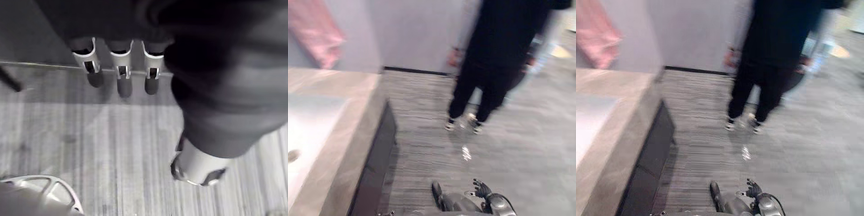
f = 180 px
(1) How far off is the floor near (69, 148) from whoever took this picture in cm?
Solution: 54.6
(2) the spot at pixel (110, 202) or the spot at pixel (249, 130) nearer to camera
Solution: spot at pixel (249, 130)
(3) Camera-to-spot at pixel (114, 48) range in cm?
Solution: 13.7
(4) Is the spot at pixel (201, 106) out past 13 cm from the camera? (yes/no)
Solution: No
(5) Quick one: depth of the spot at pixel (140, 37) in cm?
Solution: 7.7
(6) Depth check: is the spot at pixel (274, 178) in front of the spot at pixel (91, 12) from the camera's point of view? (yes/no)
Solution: No
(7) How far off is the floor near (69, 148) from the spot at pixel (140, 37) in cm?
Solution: 54.7
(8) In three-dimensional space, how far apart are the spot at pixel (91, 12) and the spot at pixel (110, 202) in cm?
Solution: 58.0
